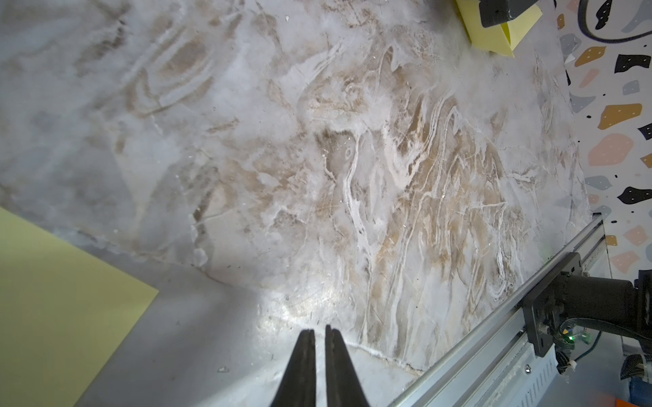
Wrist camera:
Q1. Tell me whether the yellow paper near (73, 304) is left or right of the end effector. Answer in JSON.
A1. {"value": "left"}

